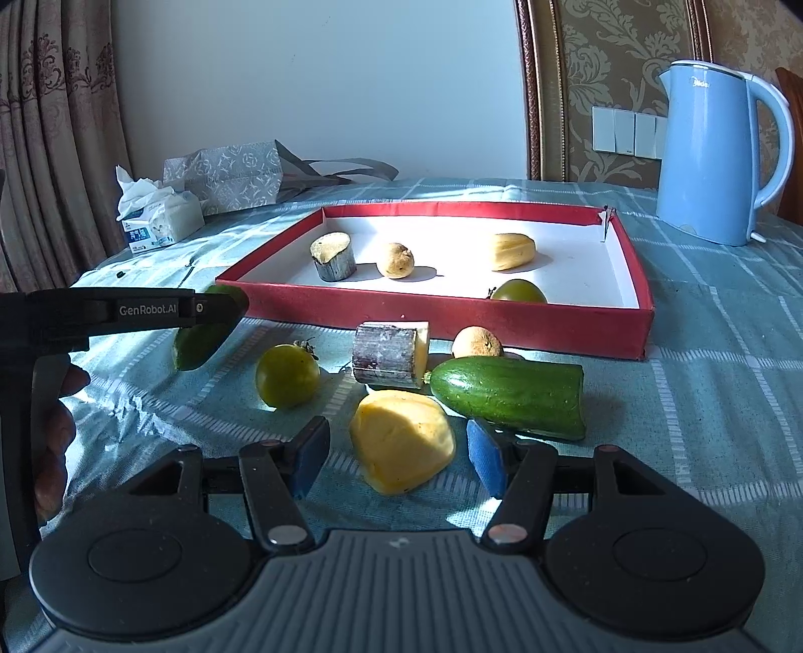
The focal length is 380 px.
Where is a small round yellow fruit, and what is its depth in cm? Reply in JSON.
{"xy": [395, 260], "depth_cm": 29.2}
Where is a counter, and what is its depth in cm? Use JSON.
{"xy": [703, 352], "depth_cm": 18.7}
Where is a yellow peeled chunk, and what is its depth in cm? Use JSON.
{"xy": [402, 440], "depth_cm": 12.4}
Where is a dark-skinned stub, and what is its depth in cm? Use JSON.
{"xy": [334, 256], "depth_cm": 29.8}
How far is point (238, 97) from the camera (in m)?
0.793
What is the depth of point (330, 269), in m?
0.306
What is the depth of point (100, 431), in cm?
18.6
